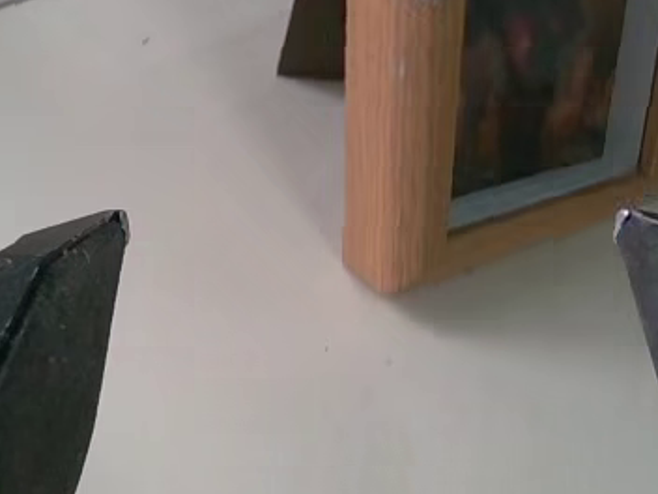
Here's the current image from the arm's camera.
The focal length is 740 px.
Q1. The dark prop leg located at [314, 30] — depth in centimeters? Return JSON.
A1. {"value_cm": 26}

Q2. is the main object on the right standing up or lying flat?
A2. standing up

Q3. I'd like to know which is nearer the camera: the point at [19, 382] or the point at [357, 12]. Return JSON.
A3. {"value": "point at [19, 382]"}

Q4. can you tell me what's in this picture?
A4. a wooden picture frame stands on a pale surface, with a dark support behind it and two dark gripper fingers at the sides.

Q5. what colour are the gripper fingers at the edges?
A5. black or dark grey

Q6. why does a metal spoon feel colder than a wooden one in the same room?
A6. metal conducts heat away from your hand faster than wood does.

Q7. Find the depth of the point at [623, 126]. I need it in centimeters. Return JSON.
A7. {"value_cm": 23}

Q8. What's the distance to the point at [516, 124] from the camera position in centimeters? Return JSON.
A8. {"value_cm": 21}

